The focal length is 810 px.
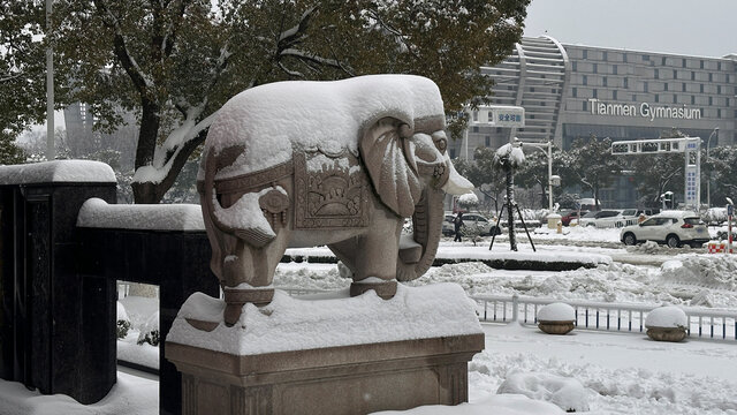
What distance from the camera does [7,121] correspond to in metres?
20.8

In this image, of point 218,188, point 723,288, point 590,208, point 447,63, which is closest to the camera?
point 218,188

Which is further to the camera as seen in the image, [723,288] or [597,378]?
[723,288]

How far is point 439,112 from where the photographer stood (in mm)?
5996

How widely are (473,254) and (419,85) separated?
63.2 feet

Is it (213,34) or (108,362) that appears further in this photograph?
(213,34)

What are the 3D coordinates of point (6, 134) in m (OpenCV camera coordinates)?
(-10.13, -2.04, 22.77)

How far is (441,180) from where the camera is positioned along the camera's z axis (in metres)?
5.98

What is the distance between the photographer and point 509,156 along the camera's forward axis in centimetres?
2711

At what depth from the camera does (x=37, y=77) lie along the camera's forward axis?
803 inches

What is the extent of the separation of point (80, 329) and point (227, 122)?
12.3ft

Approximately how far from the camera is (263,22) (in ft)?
55.5

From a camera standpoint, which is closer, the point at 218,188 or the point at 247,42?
the point at 218,188

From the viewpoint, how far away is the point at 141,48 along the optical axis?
17.3 m

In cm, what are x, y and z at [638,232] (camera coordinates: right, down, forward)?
(1152, 106, 3472)

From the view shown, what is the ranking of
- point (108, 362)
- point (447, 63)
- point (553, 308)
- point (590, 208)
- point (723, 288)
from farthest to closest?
point (590, 208) > point (723, 288) > point (447, 63) > point (553, 308) > point (108, 362)

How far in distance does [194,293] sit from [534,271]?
18.5m

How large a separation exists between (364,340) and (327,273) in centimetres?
1749

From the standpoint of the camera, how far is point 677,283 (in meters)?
19.5

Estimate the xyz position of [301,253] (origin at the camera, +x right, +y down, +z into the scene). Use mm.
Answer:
(-2330, 1573, 28156)

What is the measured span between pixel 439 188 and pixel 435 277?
15.1 meters

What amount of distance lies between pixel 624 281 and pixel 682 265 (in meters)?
1.63

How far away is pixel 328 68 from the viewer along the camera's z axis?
18000mm
